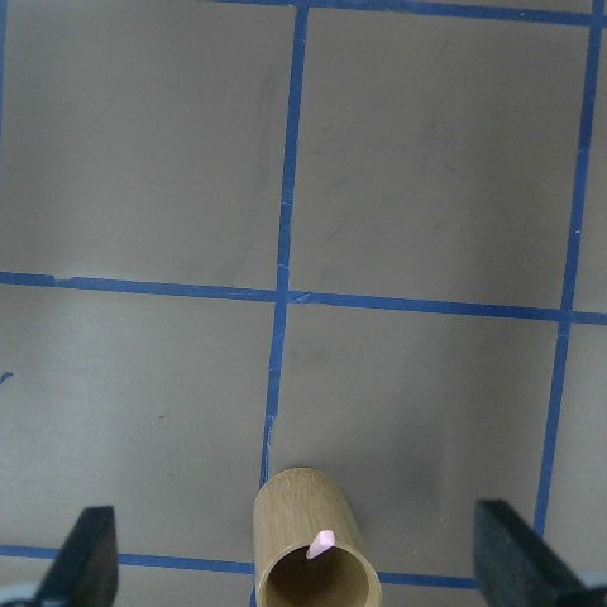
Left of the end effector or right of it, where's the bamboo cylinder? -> right
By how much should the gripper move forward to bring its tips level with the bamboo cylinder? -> 26.5 cm
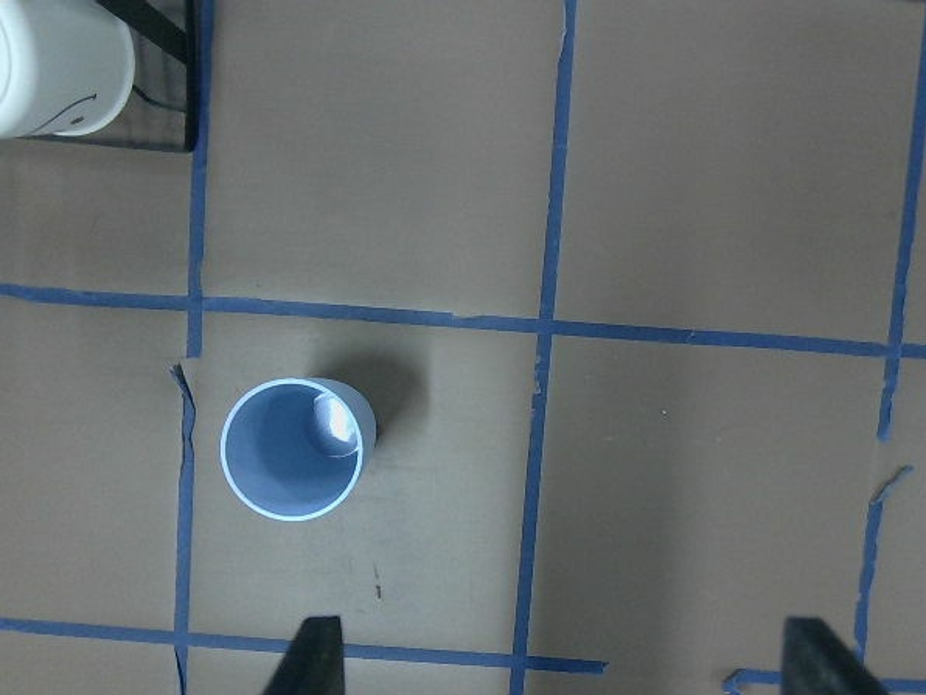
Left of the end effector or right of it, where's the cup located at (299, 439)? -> left
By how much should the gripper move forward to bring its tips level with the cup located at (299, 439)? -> 33.3 cm
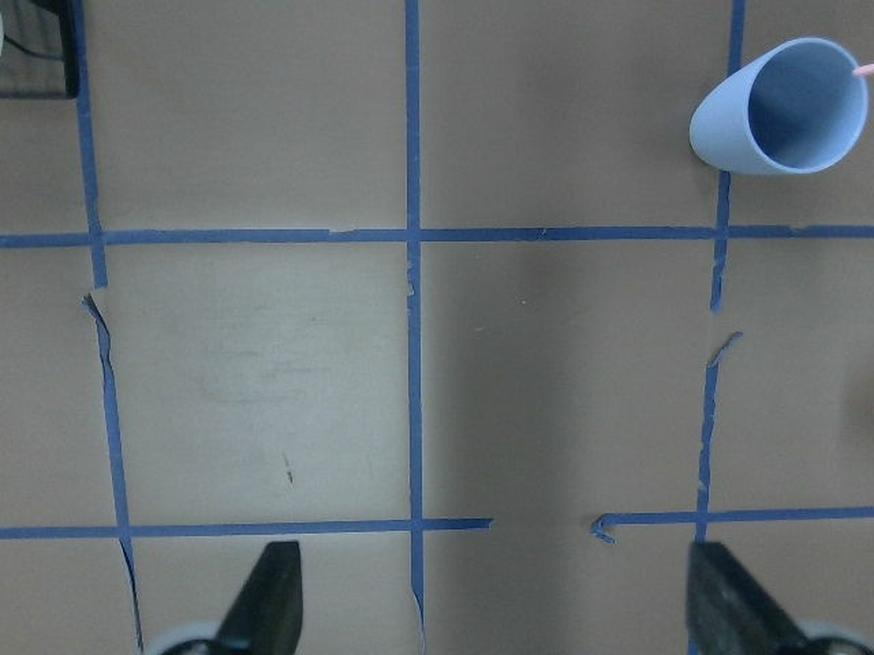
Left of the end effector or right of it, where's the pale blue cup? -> right
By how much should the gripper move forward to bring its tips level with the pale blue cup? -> 30.9 cm
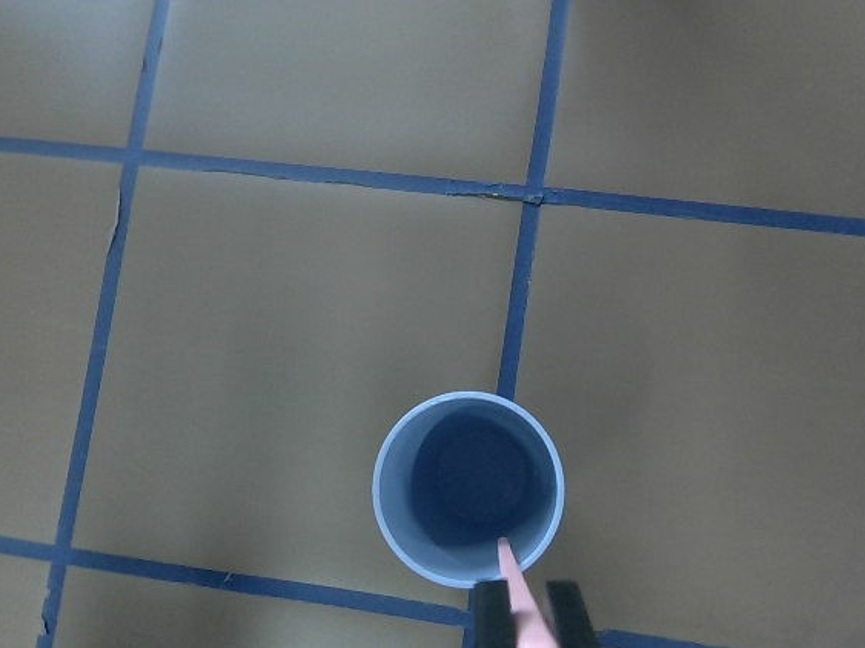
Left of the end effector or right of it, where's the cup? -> left
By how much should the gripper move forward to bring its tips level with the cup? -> 23.4 cm
